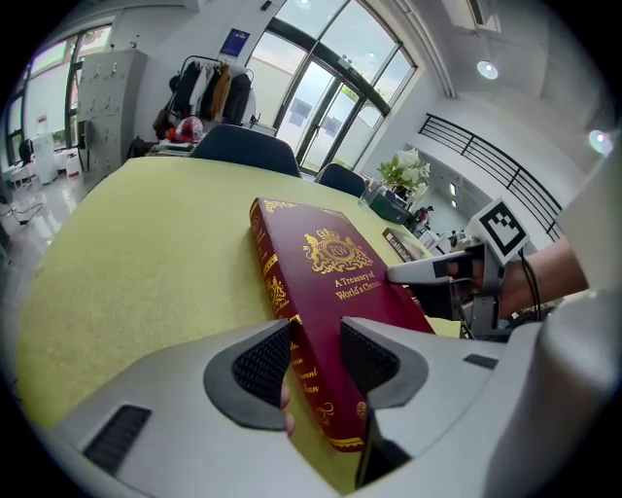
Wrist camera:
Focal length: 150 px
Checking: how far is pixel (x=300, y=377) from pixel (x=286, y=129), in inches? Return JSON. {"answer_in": 141.9}
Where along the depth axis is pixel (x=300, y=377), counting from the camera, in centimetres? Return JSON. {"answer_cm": 8.9}
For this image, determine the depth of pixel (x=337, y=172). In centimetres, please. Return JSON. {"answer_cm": 65.3}
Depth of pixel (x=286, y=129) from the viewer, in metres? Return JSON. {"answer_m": 2.579}
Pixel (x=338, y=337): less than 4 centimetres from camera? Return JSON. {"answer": false}
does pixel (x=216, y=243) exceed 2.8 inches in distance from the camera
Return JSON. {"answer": true}
